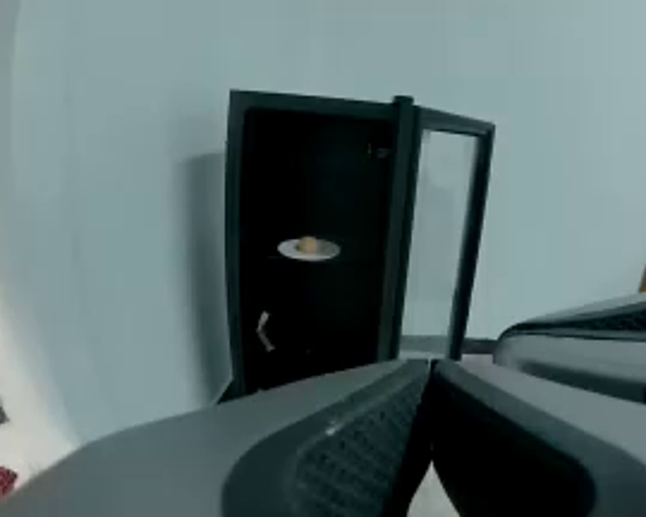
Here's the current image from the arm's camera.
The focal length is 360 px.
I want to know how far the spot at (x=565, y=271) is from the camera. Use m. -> 1.391
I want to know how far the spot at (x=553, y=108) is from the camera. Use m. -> 1.158
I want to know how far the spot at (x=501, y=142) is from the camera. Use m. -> 1.258
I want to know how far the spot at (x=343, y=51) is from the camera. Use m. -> 1.256
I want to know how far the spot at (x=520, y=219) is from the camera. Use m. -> 1.353
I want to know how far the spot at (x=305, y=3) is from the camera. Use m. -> 1.202
